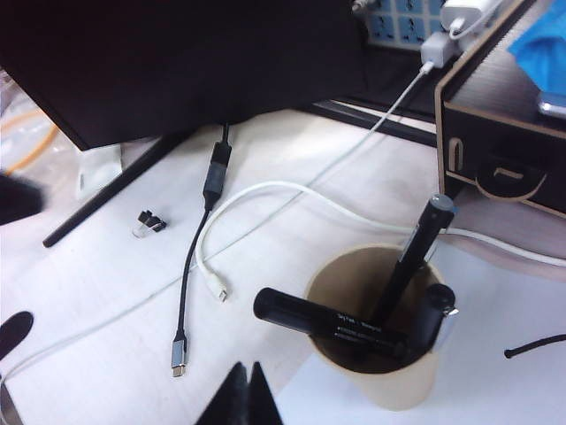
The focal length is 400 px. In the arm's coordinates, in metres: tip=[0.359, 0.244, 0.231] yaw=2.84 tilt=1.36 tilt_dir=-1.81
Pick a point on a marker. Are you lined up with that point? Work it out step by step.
Marker: pixel (332, 320)
Spot straight below the gripper: below the picture
Offset right in the picture ≈ 0.003 m
Offset up in the picture ≈ 0.066 m
Picture right, in the arm's axes = (cos(yaw), sin(yaw)) = (cos(2.84), sin(2.84)) = (-0.955, 0.297)
Picture up, in the arm's axes = (-sin(yaw), cos(yaw)) = (-0.297, -0.955)
Move = offset right × picture right + offset up × picture up = 0.003 × (-0.955, 0.297) + 0.066 × (-0.297, -0.955) = (-0.022, -0.062) m
Target = tip + move = (0.359, 0.244) + (-0.022, -0.062) = (0.337, 0.182) m
Length of the move = √((-0.022)² + (-0.062)²) = 0.066 m
Lined up (within 0.02 m)? 0.066 ≥ 0.02, so no
